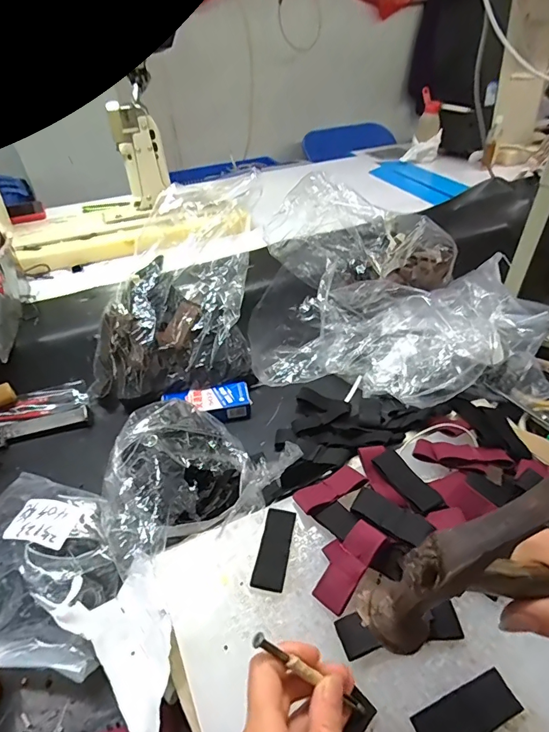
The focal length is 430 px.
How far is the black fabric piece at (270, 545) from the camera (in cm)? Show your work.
Edges: (282, 509), (265, 591)
True span ≈ 6.8 cm
Apparent span = √((282 - 265)² + (591 - 509)²) = 84 px
Distance = focal length · true span / apparent span = 430 · 6.8 / 84 = 34.8 cm
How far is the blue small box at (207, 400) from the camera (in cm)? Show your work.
Edges: (162, 400), (247, 386)
True span ≈ 10.6 cm
Apparent span = √((247 - 162)² + (400 - 386)²) = 86 px
Distance = focal length · true span / apparent span = 430 · 10.6 / 86 = 53.0 cm
